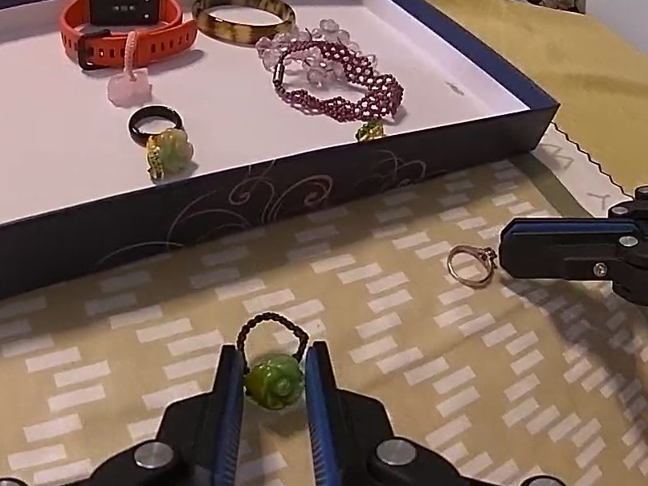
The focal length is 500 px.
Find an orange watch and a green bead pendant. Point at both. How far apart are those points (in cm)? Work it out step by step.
Orange watch: at (89, 43), depth ~ 21.4 cm
Green bead pendant: at (272, 381), depth ~ 12.5 cm
Difference across the image ~ 15.6 cm
Depth difference = 21.4 - 12.5 = 8.9 cm
Straight-line distance = sqrt(difference across the image**2 + depth difference**2) = sqrt(15.6**2 + 8.9**2) = 18.0 cm
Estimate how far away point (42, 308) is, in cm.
14.0
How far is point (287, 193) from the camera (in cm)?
16.7
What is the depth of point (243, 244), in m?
0.170
